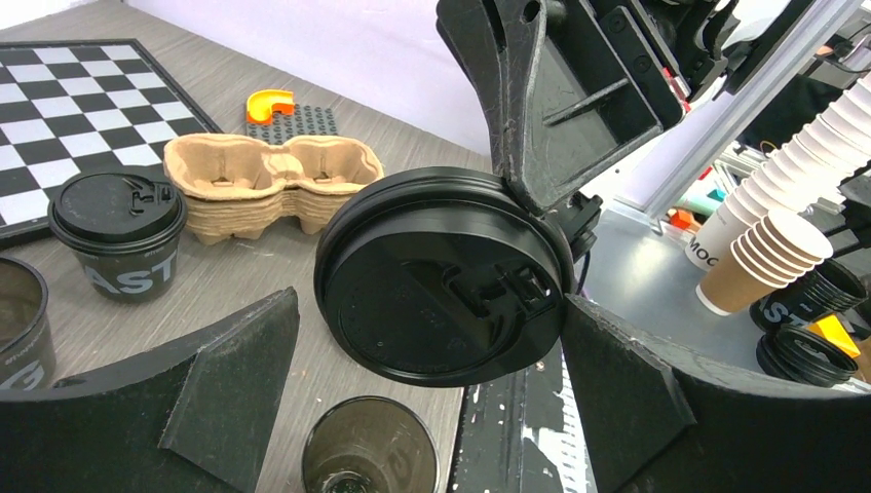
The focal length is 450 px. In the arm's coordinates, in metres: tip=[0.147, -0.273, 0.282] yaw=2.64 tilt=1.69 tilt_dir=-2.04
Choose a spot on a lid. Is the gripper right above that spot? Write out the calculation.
Lid: pixel (116, 207)
Where the gripper would land: (427, 302)
Error right in the picture ≈ -0.202 m
Error up in the picture ≈ 0.170 m
Picture right, in the arm's axes = (cos(yaw), sin(yaw)) = (cos(2.64), sin(2.64)) = (-0.877, 0.481)
Picture up, in the arm's axes = (-sin(yaw), cos(yaw)) = (-0.481, -0.877)
Move = error right × picture right + error up × picture up = -0.202 × (-0.877, 0.481) + 0.170 × (-0.481, -0.877) = (0.095, -0.246) m
Target = tip + move = (0.147, -0.273) + (0.095, -0.246) = (0.242, -0.519) m
Distance to move = √(0.095² + (-0.246)²) = 0.264 m
Lined up (within 0.02 m)? 0.264 ≥ 0.02, so no
